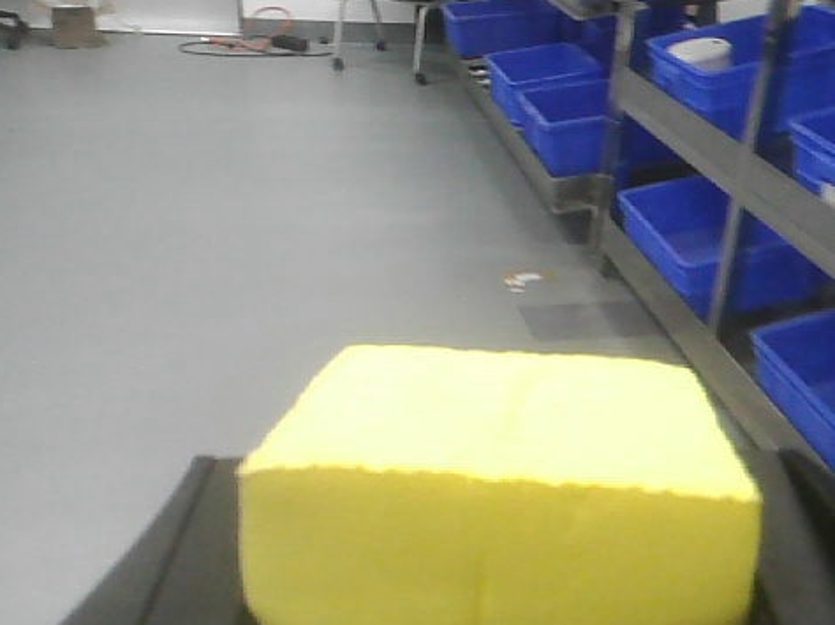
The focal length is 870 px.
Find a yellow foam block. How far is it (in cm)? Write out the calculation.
Pixel: (494, 537)
Endpoints: (242, 536), (756, 536)
Apparent span = 756 - 242 = 514 px
True span ≈ 4.7 cm
Distance = focal length · true span / apparent span = 870 · 4.7 / 514 = 8.0 cm
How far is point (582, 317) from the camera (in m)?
2.145
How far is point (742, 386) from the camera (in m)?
1.570
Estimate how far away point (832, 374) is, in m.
1.588
